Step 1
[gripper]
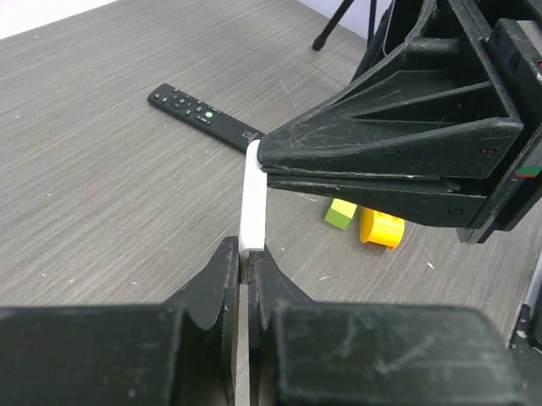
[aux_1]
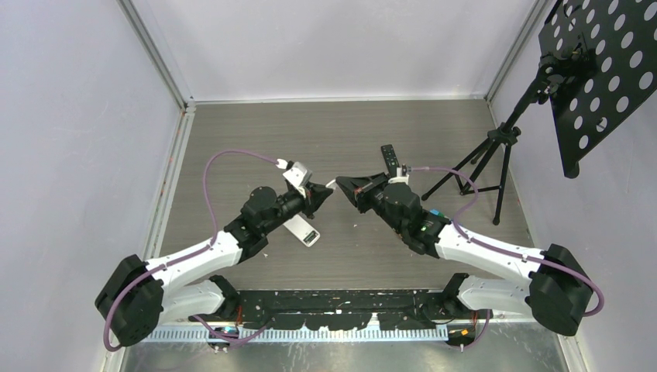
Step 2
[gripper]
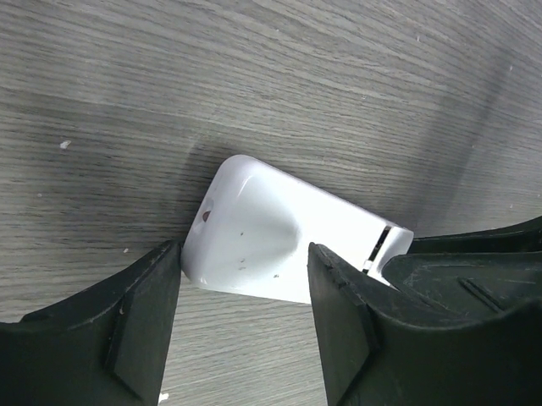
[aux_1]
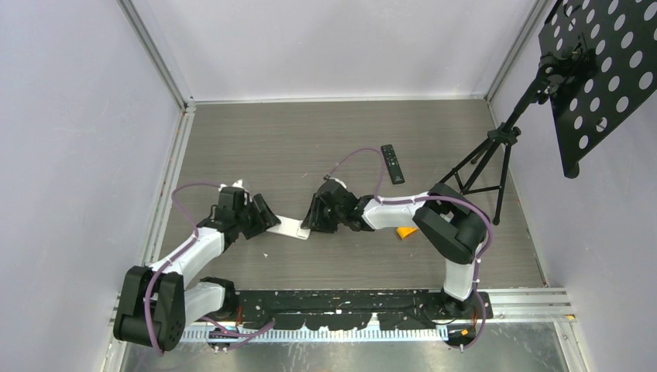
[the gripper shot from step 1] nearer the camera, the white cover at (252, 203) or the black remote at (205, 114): white cover
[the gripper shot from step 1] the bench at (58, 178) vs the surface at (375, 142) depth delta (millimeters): 246
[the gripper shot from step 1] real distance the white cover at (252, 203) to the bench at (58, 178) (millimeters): 326
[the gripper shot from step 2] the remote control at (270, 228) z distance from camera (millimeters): 149
